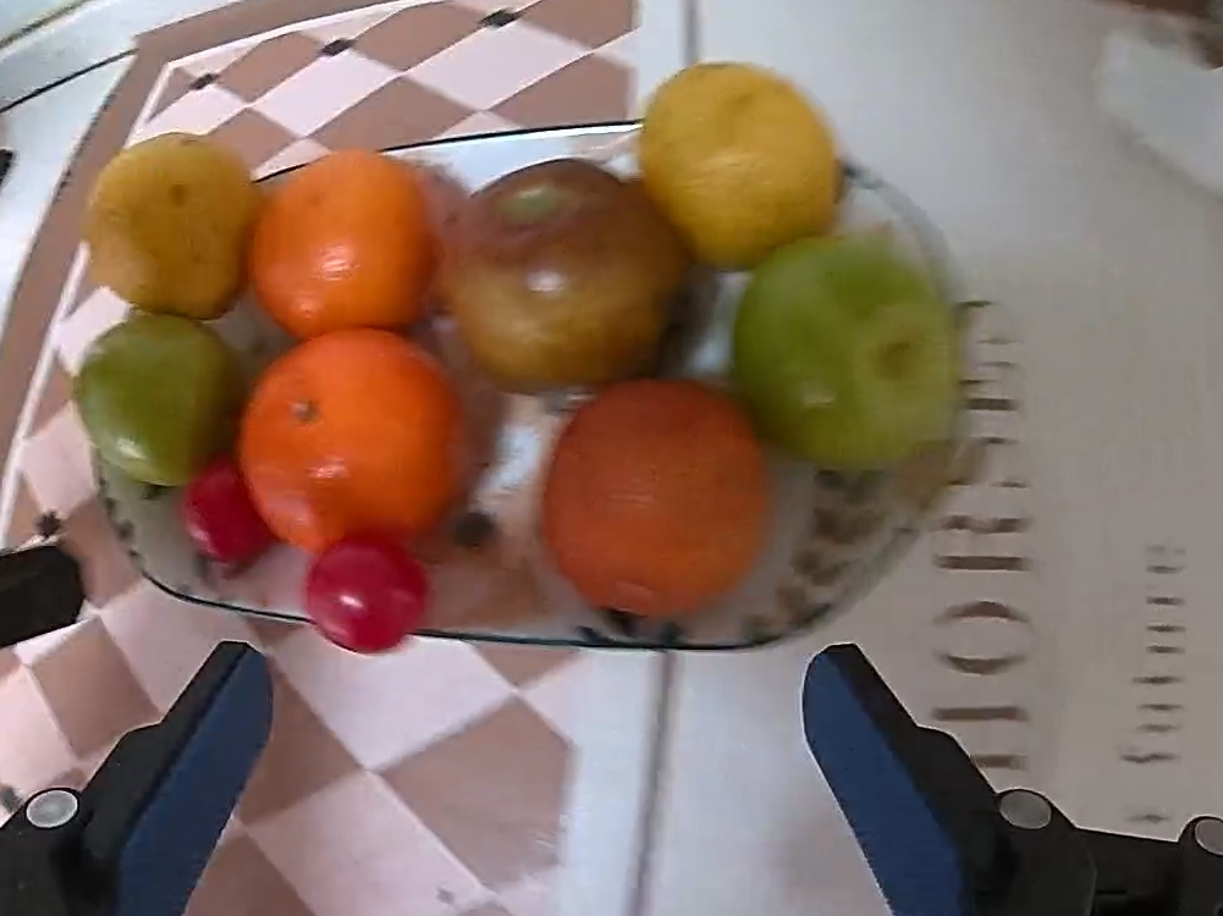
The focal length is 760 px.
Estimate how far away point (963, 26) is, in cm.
24.0
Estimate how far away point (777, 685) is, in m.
0.188
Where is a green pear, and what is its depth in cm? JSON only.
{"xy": [159, 397], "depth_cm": 20.7}
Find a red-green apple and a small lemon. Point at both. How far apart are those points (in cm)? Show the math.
Red-green apple: pixel (566, 272), depth ≈ 17.2 cm
Small lemon: pixel (739, 163), depth ≈ 16.9 cm
Gap across the image ≈ 5.1 cm
Depth gap = 17.2 - 16.9 = 0.3 cm
Straight-line distance = √(gap across the image² + depth gap²) = √(5.1² + 0.3²) = 5.1 cm
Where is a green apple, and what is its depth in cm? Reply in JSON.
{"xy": [847, 352], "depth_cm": 14.8}
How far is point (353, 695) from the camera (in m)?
0.216
